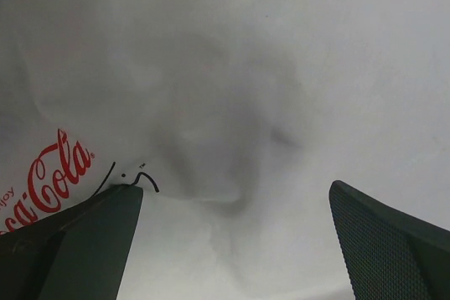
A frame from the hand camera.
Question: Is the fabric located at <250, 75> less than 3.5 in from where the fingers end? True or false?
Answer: true

